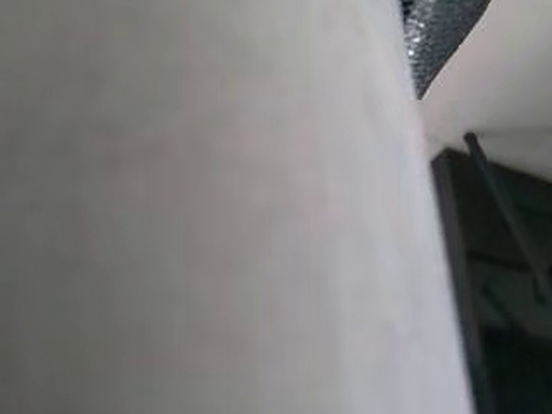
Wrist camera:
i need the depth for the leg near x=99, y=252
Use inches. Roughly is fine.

2

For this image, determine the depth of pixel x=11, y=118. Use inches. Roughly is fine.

2

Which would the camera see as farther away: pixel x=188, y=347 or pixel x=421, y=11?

pixel x=421, y=11

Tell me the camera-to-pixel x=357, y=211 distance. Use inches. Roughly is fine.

2

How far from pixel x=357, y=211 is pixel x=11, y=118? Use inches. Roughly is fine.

1

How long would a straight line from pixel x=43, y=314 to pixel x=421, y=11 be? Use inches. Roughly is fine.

2

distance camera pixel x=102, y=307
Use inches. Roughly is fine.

2

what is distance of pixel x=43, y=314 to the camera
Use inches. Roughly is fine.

2

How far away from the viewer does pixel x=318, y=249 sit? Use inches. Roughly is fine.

2

